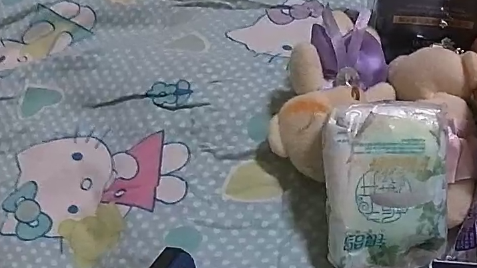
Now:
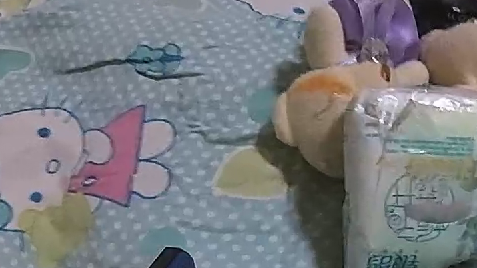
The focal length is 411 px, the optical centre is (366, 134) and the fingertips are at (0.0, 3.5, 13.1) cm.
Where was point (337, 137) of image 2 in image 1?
[318, 147]
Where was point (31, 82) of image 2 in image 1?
[62, 115]
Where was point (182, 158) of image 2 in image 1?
[196, 171]
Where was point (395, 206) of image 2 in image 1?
[363, 195]
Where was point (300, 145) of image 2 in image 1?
[290, 156]
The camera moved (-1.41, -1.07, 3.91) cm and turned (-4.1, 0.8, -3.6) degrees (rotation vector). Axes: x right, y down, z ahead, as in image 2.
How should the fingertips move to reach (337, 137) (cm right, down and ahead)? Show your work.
Match in image 1: (318, 147)
Lens distortion: small
Without the rotation = (318, 147) rotated by (4.1, -0.8, 3.6) degrees = (312, 114)
Shift in x = 312 − 337 = -25 px
Pixels from centre = 312 − 366 = -54 px
Depth = (focal length × move right − pixels from centre × move ahead) ÷ shift = (411 × (-1.41) − (-54) × 3.91) ÷ (-25) = (-579.51 − (-211.14)) ÷ (-25) = -368.37 ÷ (-25) = 14.7 cm
Right of the camera = (x − centre x) × depth ÷ focal length = (337 − 366) × 14.7 ÷ 411 = -1.0 cm
Down from the camera = (y − centre y) × depth ÷ focal length = (137 − 134) × 14.7 ÷ 411 = 0.1 cm
From the fingertips = (right, down, depth) − fingertips = (-1.0, 0.1, 14.7) − (0.0, 3.5, 13.1) = (-1.0, -3.4, 1.6) cm
Would the fingertips close on that exact spot? no
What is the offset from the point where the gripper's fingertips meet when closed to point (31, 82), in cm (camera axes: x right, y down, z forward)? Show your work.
Match in image 1: (62, 115)
Lens distortion: too large to triangulate
Depth ≈ 15.9 cm
Right of the camera ≈ -17.4 cm
Down from the camera ≈ -2.7 cm
From the fingertips = (right, down, depth) − fingertips = (-17.4, -2.7, 15.9) − (0.0, 3.5, 13.1) = (-17.4, -6.2, 2.8) cm
Would the fingertips close on that exact spot? no
